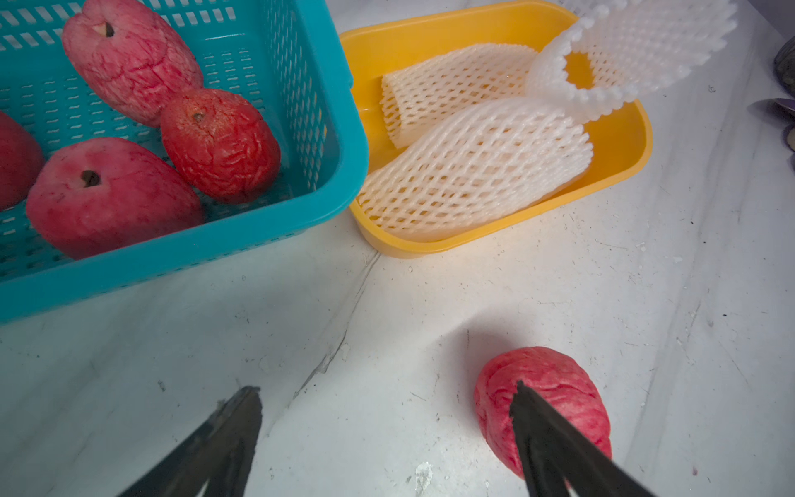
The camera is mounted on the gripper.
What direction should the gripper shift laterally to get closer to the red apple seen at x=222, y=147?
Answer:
Left
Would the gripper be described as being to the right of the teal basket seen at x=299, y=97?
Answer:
Yes
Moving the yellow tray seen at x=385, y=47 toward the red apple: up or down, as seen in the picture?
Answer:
Down
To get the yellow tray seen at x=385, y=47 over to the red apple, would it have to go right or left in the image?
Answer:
Left
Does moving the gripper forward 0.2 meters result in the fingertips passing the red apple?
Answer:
Yes
